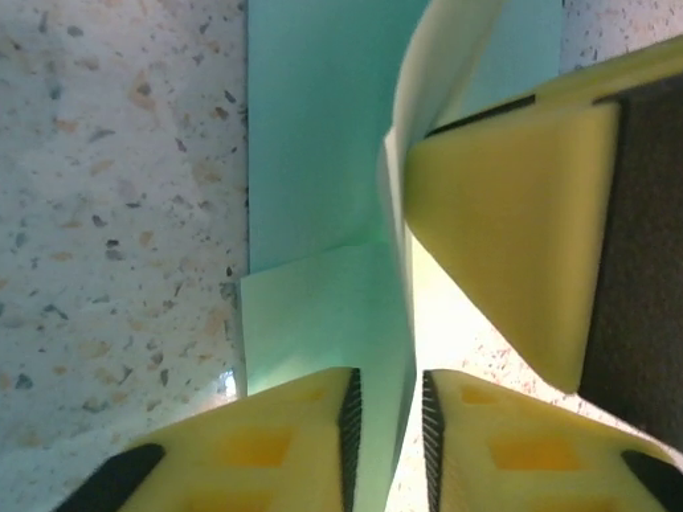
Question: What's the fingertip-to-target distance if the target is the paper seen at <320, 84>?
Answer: approx. 6 centimetres

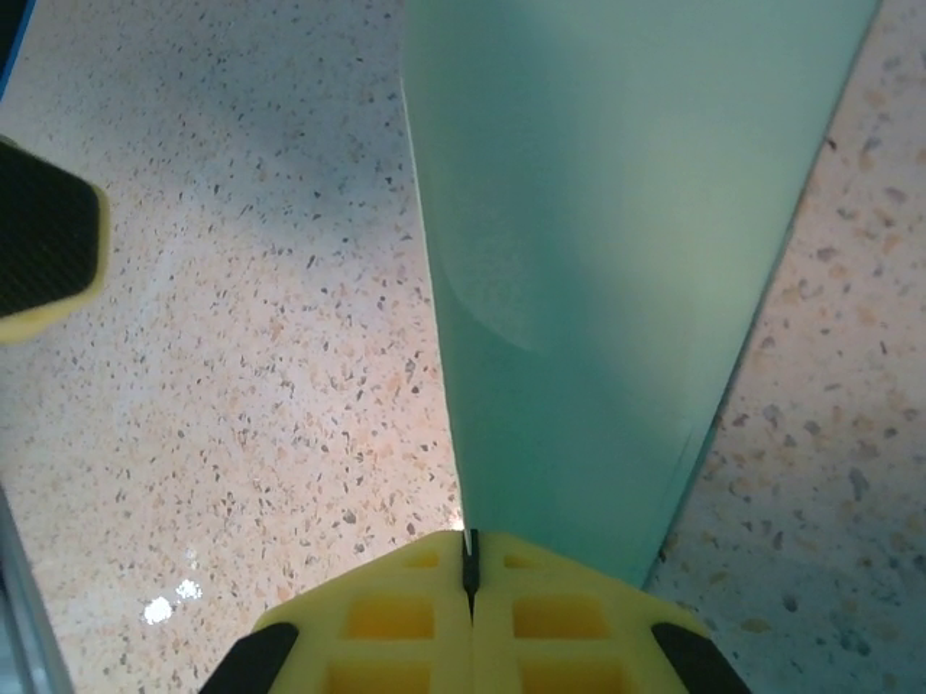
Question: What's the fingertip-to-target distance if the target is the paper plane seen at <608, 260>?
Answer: approx. 6 centimetres

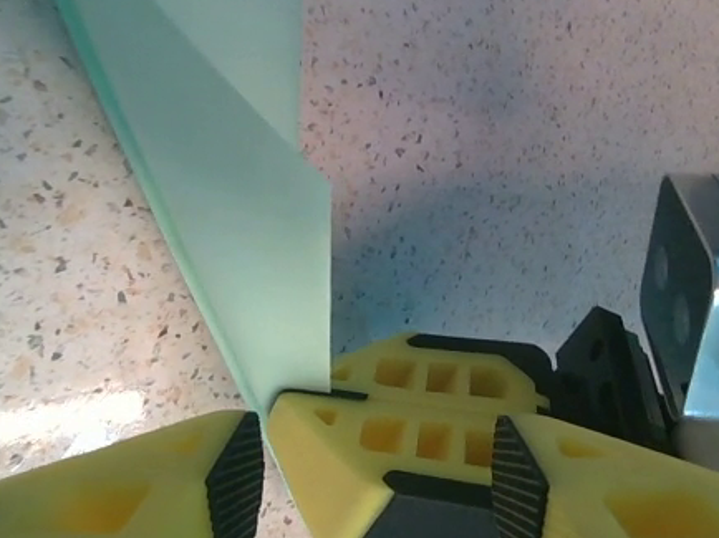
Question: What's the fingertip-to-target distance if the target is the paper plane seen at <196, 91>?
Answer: approx. 10 centimetres

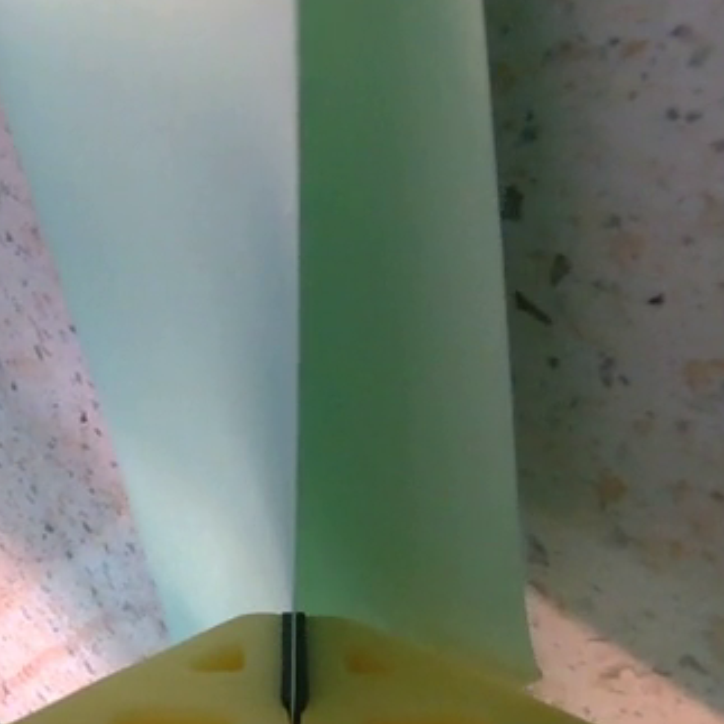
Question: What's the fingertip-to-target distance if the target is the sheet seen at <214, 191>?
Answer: approx. 5 centimetres

